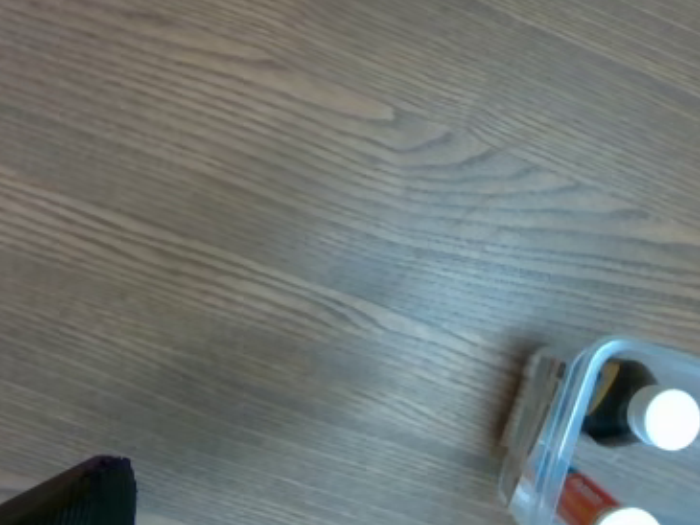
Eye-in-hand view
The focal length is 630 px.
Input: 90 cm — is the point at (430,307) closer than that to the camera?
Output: Yes.
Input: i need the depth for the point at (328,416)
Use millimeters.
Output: The point at (328,416) sits about 389 mm away.
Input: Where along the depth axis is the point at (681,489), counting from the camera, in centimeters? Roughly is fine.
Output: Estimated at 40 cm.
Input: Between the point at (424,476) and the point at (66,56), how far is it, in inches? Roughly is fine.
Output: Somewhere around 13 in.
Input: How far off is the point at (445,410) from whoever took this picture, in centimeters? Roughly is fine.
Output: It's 39 cm away.
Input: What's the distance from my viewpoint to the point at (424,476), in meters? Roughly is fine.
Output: The depth is 0.39 m.
